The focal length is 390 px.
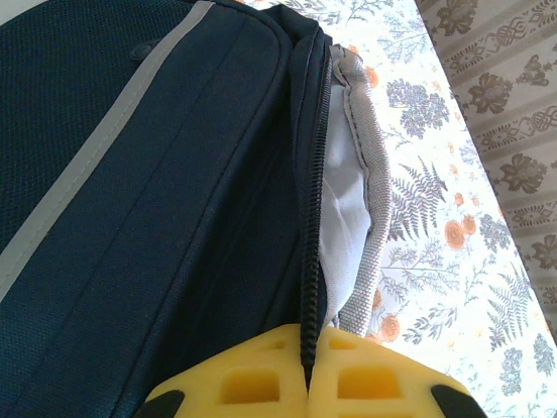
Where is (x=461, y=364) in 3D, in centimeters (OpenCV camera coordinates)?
(22.6, 19.2, 47.4)

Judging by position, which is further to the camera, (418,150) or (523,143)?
(523,143)

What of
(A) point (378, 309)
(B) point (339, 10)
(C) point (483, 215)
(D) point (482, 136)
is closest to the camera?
(A) point (378, 309)

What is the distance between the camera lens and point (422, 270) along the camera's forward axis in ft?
1.553

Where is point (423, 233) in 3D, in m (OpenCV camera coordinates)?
(0.183, 0.031, 0.488)

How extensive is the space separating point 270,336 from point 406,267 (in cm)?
40.9

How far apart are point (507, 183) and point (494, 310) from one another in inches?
9.00

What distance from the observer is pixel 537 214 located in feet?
2.007

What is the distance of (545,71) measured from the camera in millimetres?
539

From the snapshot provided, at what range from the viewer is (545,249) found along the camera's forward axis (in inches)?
24.40

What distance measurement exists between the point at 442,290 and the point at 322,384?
0.469 m

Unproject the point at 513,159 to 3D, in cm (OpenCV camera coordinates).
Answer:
(38.2, -8.1, 61.5)

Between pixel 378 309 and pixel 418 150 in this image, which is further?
pixel 418 150

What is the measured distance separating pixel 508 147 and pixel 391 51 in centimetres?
26.2

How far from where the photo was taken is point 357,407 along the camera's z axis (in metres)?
0.060

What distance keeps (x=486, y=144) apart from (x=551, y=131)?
0.331 ft

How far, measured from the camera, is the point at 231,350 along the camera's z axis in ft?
0.260

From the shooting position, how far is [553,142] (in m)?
0.560

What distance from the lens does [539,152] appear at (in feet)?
1.908

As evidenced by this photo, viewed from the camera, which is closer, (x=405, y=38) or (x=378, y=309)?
(x=378, y=309)

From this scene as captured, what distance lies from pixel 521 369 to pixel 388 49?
0.483 m

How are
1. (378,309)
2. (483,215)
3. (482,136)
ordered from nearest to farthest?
(378,309) < (483,215) < (482,136)

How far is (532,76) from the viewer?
0.554 metres
